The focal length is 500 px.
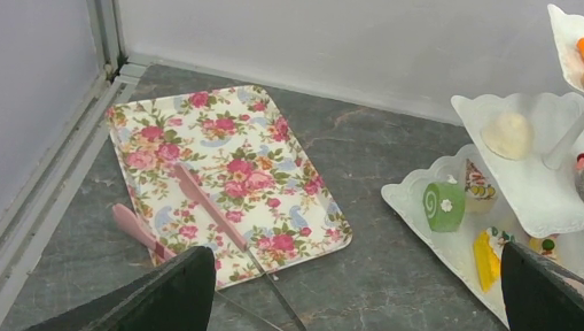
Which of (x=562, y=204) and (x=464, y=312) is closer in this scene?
(x=562, y=204)

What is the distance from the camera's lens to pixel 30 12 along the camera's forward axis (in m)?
0.591

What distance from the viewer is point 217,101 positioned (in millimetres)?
710

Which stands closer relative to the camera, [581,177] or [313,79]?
[581,177]

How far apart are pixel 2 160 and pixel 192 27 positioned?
305 mm

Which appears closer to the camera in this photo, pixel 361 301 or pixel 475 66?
pixel 361 301

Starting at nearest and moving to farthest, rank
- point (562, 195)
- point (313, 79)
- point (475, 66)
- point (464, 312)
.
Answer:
point (562, 195)
point (464, 312)
point (475, 66)
point (313, 79)

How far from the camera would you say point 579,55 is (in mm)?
435

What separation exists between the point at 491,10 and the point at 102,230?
556 mm

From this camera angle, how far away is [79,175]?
0.601m

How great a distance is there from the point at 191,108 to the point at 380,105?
279 millimetres

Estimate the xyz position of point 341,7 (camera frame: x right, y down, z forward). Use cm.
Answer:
(7.0, -21.6, 69.0)

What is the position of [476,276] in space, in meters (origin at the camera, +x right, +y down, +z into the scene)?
(0.216, 0.129, 0.551)

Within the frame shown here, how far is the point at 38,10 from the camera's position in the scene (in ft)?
1.989

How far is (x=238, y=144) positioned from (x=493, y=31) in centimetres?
38.5

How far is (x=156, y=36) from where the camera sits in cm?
76.9

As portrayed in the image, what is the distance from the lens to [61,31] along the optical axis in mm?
661

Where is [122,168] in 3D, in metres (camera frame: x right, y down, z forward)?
(-0.192, 0.004, 0.603)

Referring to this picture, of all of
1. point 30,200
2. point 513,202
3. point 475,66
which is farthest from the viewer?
point 475,66

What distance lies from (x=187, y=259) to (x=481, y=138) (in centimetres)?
44.3

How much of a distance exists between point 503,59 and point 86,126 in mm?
579

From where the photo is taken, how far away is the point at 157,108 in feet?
2.253

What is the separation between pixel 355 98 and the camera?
766mm
